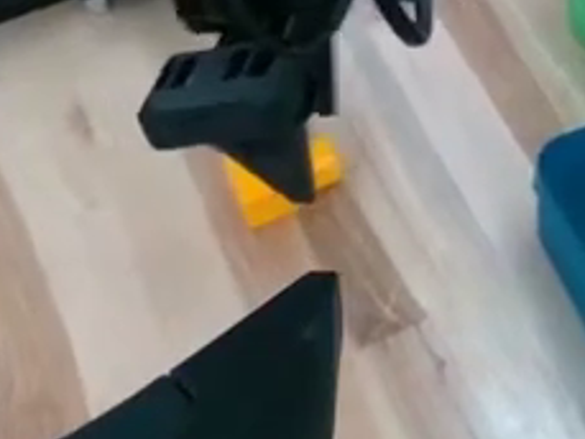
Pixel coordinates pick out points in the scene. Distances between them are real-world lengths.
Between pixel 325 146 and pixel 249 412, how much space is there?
39.4 cm

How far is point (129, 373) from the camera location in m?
0.431

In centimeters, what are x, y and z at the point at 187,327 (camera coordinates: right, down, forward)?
(-5.2, 5.5, 43.8)

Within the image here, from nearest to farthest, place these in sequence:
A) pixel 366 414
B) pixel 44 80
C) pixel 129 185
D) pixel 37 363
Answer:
1. pixel 366 414
2. pixel 37 363
3. pixel 129 185
4. pixel 44 80

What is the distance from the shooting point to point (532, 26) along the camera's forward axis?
0.490m

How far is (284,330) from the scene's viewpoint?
3.44 inches

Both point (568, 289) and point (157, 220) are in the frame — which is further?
point (157, 220)

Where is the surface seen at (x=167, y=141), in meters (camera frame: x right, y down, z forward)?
(-0.044, -0.028, 0.303)

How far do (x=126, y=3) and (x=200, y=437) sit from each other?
501 millimetres

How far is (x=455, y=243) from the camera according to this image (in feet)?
1.437

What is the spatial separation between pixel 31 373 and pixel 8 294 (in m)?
0.046

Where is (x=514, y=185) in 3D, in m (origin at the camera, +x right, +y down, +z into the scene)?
(0.123, -0.019, 0.448)

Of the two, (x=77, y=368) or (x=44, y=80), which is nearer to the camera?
(x=77, y=368)

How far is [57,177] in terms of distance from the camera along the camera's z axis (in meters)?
0.485

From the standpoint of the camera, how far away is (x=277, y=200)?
1.459ft

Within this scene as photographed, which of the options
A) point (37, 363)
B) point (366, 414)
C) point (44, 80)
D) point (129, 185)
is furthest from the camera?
point (44, 80)

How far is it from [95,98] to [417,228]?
207 mm

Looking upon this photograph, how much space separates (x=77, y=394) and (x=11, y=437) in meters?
0.035

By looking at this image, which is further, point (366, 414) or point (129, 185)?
point (129, 185)

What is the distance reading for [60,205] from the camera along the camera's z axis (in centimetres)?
47.8

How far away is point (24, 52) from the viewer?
527mm

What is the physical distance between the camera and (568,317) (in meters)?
0.413

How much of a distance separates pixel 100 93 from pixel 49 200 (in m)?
0.073
